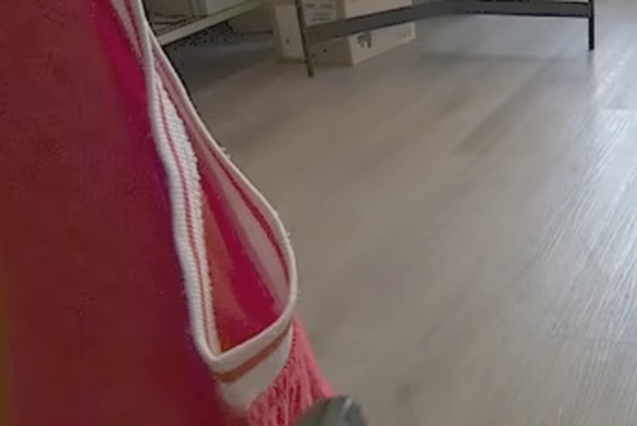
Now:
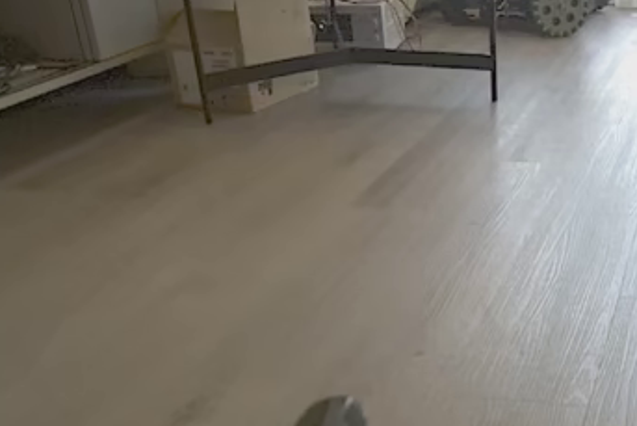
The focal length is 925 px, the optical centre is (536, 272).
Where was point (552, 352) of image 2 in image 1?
out of view
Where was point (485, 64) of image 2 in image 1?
[583, 11]
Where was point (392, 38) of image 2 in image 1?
out of view
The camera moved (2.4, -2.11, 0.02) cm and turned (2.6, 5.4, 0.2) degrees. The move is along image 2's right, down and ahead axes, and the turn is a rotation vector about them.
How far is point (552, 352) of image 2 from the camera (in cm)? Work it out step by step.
Match in image 1: out of view, so can't triangulate
Depth ≈ 123.4 cm
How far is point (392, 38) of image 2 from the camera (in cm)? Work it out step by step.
Match in image 1: out of view, so can't triangulate
Depth ≈ 299.7 cm
